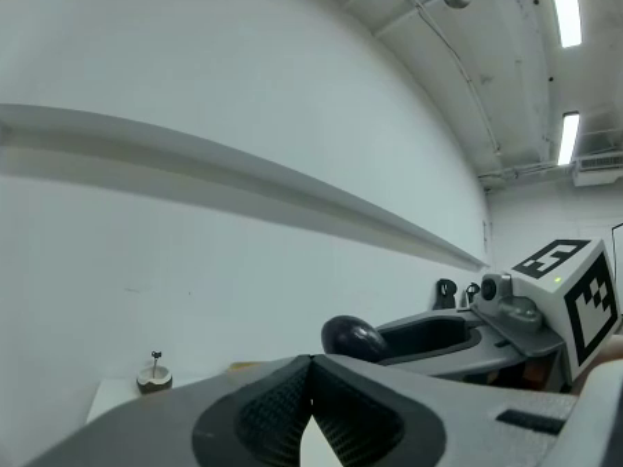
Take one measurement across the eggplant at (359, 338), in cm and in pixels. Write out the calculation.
Real size ~ 4.7 cm
Endpoints: (321, 331), (386, 344)
Size in pixels = sqrt((386 - 321)**2 + (344 - 331)**2) = 66 px
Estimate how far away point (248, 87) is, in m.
0.605
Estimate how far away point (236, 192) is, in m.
0.731
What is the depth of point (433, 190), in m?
1.503
